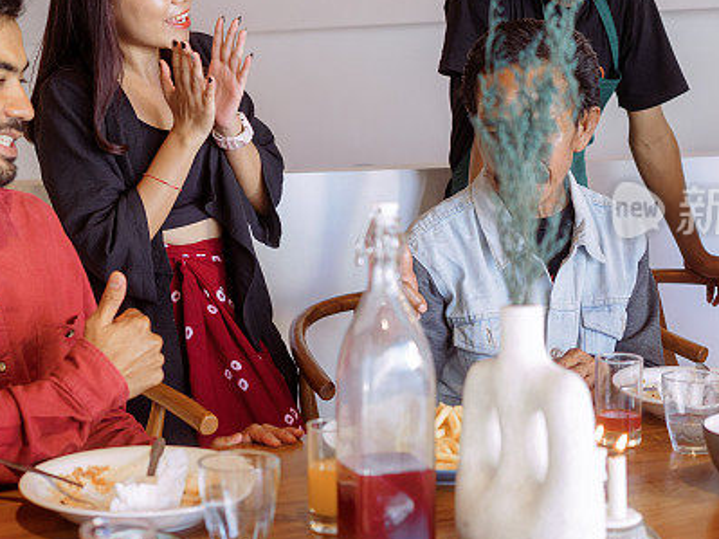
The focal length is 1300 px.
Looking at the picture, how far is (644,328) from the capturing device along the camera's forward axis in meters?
2.45

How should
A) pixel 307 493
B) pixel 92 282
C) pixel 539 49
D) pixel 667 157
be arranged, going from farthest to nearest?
pixel 667 157 → pixel 92 282 → pixel 539 49 → pixel 307 493

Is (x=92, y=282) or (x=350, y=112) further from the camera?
(x=350, y=112)

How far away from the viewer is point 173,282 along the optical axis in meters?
2.71

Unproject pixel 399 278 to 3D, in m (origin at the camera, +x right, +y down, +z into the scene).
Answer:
(0.04, 0.01, 1.31)

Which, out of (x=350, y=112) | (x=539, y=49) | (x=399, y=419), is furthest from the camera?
(x=350, y=112)

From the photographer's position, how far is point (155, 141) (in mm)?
2687

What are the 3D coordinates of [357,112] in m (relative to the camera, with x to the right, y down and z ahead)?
(-0.01, -0.65, 5.37)

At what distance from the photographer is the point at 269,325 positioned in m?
2.81

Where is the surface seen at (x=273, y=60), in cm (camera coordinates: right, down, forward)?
(-37, -90, 553)

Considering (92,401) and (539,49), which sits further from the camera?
(539,49)

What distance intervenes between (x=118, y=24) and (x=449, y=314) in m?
0.90

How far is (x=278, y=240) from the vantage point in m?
2.91

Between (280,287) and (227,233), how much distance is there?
0.61 metres

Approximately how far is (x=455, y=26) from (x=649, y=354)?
1009 mm

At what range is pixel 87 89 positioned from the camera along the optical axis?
2.60m

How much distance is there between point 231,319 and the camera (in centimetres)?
274

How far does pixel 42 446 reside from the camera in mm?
1666

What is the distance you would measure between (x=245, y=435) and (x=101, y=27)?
44.2 inches

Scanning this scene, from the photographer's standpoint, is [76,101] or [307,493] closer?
[307,493]

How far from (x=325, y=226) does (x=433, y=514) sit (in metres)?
2.11

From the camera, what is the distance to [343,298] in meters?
2.91

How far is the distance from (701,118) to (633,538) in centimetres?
339
